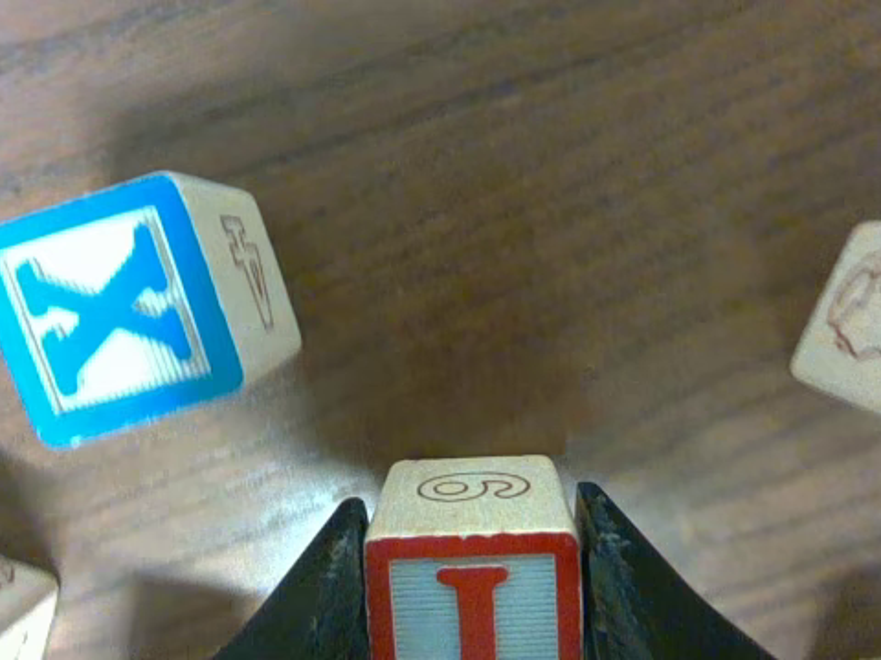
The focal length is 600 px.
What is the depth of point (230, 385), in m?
0.08
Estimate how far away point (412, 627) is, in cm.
7.7
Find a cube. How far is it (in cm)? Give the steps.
Location: (129, 281)
Opposite edges: (99, 193), (173, 409)
Span in the image = √((173 - 99)² + (409 - 193)²) = 228 px
True span ≈ 3.0 cm
Distance from the camera = focal length × true span / span in the image = 600 × 3.0 / 228 = 7.9 cm
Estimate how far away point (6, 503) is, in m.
0.12
